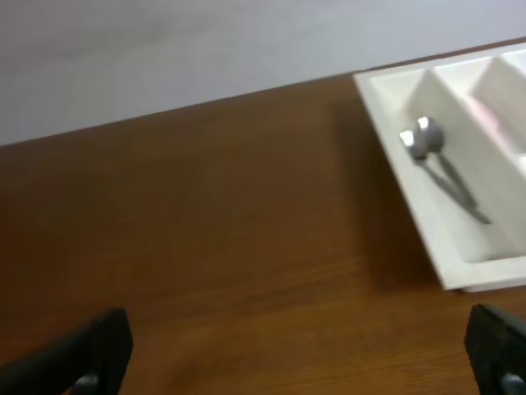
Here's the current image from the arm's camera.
Prompt: Where in the image can you see a small spoon? (Use "not visible" if it's out of view.)
Response: 426,140

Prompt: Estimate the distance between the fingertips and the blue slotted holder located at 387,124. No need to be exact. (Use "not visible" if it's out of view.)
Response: not visible

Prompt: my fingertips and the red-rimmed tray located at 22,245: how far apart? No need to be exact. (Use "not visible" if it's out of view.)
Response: not visible

